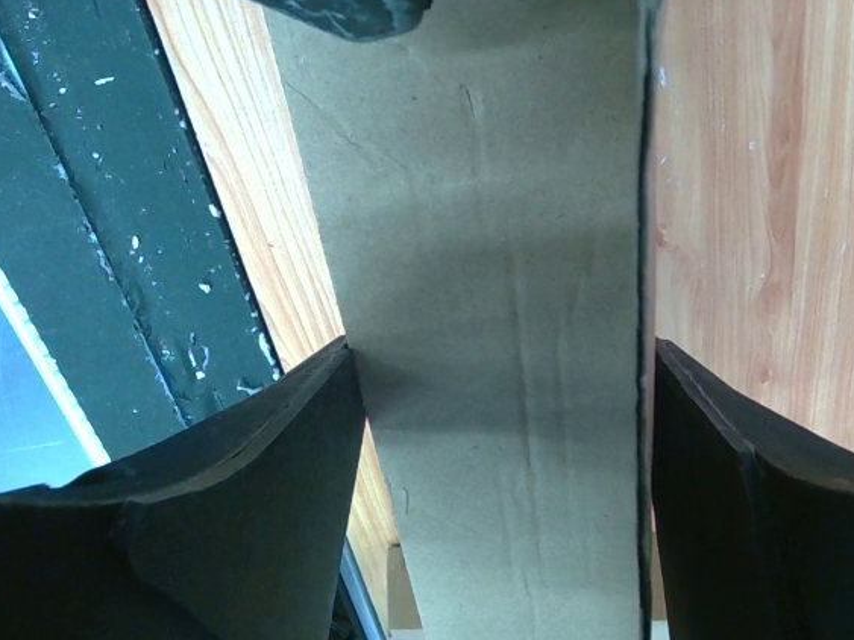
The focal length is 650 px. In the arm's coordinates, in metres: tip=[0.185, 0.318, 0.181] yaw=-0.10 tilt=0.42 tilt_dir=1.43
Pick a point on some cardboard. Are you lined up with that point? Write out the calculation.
Cardboard: pixel (467, 120)
Spot straight below the gripper: (474, 351)
Error right in the image ≈ 0.001 m
Error up in the image ≈ 0.058 m
Image right, in the arm's axes = (cos(yaw), sin(yaw)) = (cos(-0.10), sin(-0.10)) = (0.995, -0.100)
Image up, in the arm's axes = (-sin(yaw), cos(yaw)) = (0.100, 0.995)
Move = error right · image right + error up · image up = 0.001 · (0.995, -0.100) + 0.058 · (0.100, 0.995) = (0.007, 0.058) m
Goal = tip + move = (0.185, 0.318) + (0.007, 0.058) = (0.192, 0.376) m
Distance to move = √(0.007² + 0.058²) = 0.058 m
Lined up (within 0.02 m)? 0.058 ≥ 0.02, so no
